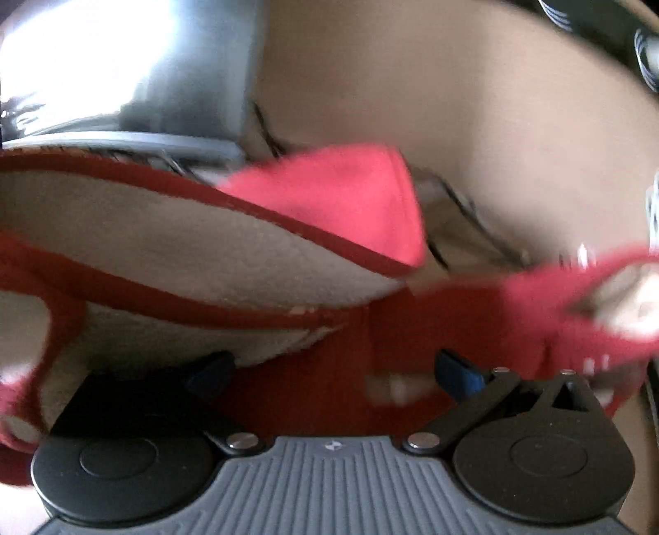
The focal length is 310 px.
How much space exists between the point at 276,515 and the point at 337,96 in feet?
1.222

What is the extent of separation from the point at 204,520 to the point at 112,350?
64mm

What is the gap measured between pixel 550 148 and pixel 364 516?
36.8 cm

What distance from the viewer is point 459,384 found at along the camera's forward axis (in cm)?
10.5

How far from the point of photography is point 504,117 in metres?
0.257

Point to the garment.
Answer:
(432, 329)

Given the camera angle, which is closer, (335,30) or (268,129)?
(335,30)

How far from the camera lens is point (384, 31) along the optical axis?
243mm

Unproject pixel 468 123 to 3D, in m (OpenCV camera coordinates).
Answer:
(0.144, -0.173, 0.278)

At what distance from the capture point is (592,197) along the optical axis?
0.848 feet

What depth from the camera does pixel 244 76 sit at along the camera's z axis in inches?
9.13

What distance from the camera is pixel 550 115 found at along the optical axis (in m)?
0.231

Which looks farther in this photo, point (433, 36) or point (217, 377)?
point (433, 36)

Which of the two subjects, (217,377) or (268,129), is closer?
(217,377)

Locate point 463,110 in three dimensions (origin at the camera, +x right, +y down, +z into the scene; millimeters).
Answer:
(138, -186, 271)

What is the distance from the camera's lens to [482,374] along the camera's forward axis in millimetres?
91

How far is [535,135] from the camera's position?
0.830ft

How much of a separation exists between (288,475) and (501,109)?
1.162ft
